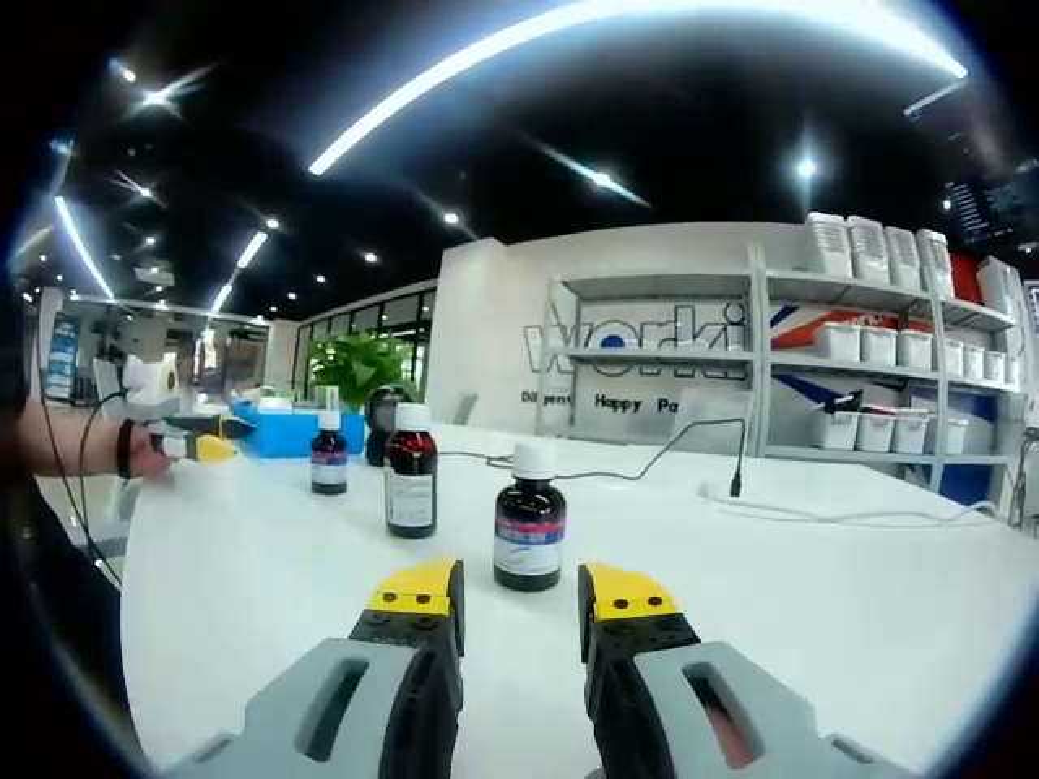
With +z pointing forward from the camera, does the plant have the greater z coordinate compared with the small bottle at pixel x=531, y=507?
Yes.
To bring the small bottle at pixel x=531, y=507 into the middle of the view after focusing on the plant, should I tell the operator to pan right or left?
Right.
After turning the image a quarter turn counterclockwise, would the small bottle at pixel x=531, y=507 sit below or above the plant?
Above.
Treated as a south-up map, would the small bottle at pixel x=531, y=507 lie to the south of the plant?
No.
